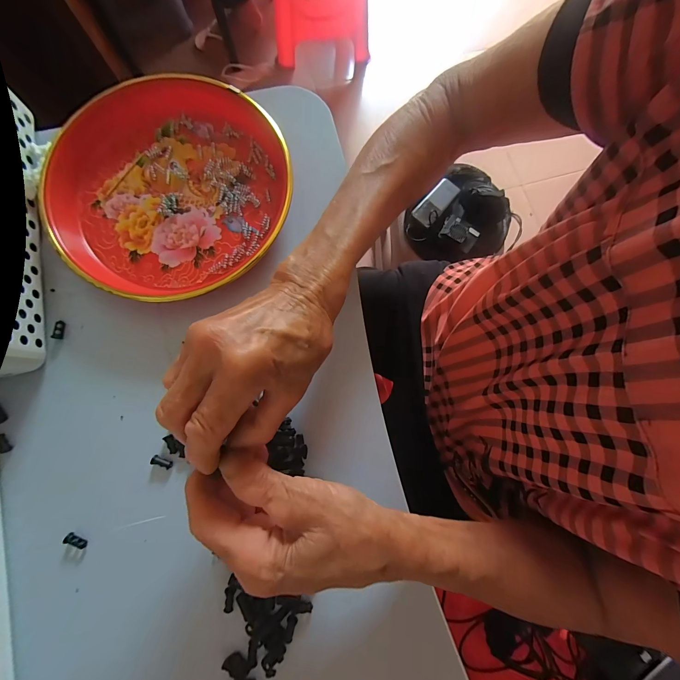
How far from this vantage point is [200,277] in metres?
0.294

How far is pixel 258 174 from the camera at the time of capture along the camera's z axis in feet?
1.019

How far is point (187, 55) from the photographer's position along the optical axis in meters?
1.220

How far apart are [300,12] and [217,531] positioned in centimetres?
155.8

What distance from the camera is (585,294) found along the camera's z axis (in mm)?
189

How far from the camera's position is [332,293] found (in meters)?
0.204

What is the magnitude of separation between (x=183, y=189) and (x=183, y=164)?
0.093 feet

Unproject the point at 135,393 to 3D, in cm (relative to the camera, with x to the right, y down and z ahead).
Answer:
(-18.3, 4.8, 27.9)

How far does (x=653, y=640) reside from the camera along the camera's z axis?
0.199 meters

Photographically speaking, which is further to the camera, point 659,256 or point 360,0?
point 360,0

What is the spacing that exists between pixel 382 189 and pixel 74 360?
0.998 ft

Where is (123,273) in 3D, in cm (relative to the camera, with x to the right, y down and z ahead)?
(-20.3, -6.3, 29.3)

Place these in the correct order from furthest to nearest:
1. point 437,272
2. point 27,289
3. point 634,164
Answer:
1. point 437,272
2. point 27,289
3. point 634,164

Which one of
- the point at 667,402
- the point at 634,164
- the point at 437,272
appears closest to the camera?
the point at 667,402

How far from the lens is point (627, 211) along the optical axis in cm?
16.8

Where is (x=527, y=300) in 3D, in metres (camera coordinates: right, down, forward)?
(0.137, -0.029, 0.228)

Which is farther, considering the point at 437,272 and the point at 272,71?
the point at 272,71

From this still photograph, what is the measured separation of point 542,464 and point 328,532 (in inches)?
6.63

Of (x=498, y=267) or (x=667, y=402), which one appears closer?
(x=667, y=402)

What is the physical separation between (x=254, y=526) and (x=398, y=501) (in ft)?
0.418

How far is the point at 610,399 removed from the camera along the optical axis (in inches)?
6.67

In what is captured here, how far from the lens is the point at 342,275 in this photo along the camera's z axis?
20.8cm

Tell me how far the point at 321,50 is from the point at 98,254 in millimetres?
1391
